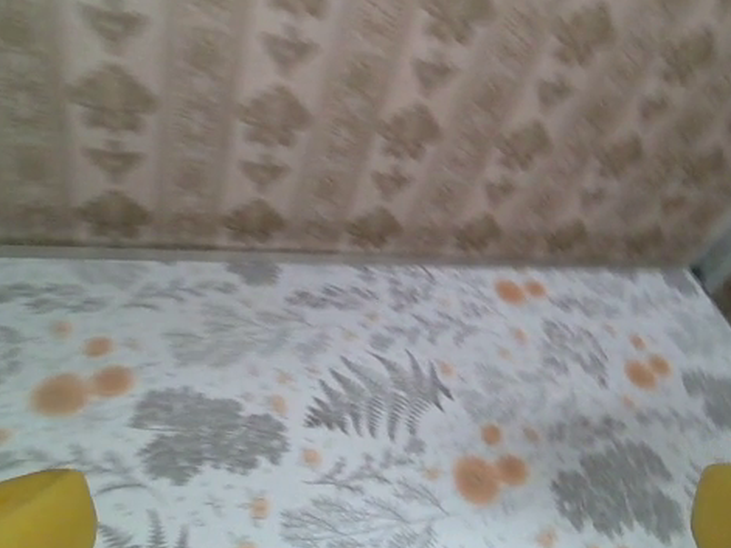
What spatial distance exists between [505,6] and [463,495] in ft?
1.453

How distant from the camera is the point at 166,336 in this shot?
0.566m

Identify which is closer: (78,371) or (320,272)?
(78,371)

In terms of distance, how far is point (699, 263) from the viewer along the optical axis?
930 mm

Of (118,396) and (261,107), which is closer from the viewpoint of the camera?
(118,396)

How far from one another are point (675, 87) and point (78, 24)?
60.2 cm

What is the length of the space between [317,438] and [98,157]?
0.329 meters

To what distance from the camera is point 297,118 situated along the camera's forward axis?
23.00 inches

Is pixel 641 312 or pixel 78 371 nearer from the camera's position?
pixel 78 371

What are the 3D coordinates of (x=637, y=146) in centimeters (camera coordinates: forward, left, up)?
(72.0, -32.8, 15.4)

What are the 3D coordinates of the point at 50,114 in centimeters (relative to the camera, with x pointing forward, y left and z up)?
(52.4, 27.1, 13.8)

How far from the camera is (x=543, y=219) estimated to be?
0.779 metres

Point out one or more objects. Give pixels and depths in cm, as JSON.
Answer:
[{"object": "bench", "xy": [391, 413], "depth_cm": 57.7}]

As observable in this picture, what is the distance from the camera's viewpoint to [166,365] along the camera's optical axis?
1.789 ft

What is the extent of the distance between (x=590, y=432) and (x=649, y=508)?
89 millimetres

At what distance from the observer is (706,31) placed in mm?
614

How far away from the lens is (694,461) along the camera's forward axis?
63.7cm

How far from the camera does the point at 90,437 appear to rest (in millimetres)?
483
